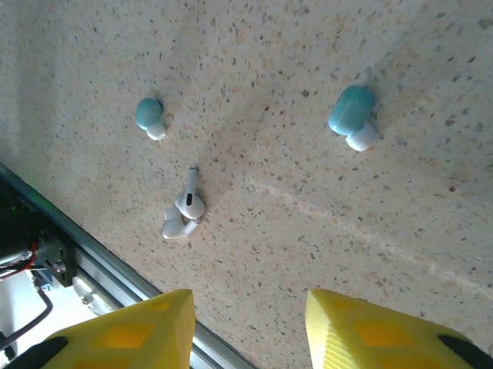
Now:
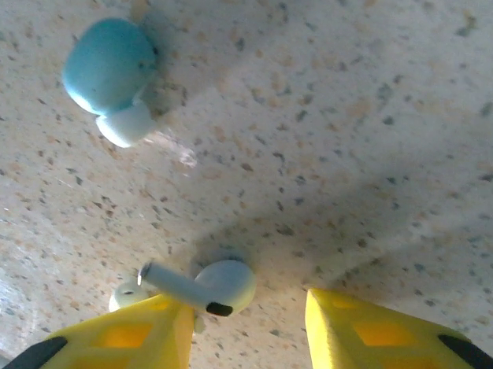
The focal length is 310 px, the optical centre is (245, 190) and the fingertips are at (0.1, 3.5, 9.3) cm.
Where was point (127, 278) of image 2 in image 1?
[169, 205]
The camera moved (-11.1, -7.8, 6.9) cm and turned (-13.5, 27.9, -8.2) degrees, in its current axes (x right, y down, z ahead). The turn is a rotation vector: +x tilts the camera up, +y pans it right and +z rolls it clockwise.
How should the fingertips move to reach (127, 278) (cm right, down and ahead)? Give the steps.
Same point in image 1: (169, 205)
Lens distortion: small
With the camera's turn undone = (169, 205) rotated by (13.5, -27.9, 8.2) degrees = (-32, 95)
Disparity in y = 95 - 278 = -183 px
Pixels from centre = 95 - 190 = -95 px
Depth = (focal length * move down - pixels from centre * move ahead) / disparity = (310 * (-7.8) - (-95) * 6.9) / (-183) = (-2418 - (-655.5)) / (-183) = -1762.5 / (-183) = 9.6 cm
Right of the camera = (x - centre x) * depth / focal length = (127 - 245) * 9.6 / 310 = -3.7 cm
Down from the camera = (y - centre y) * depth / focal length = (278 - 190) * 9.6 / 310 = 2.7 cm
From the fingertips = (right, down, depth) - fingertips = (-3.7, 2.7, 9.6) - (0.1, 3.5, 9.3) = (-3.8, -0.8, 0.3) cm
If I closed now, would that point be between the fingertips? maybe
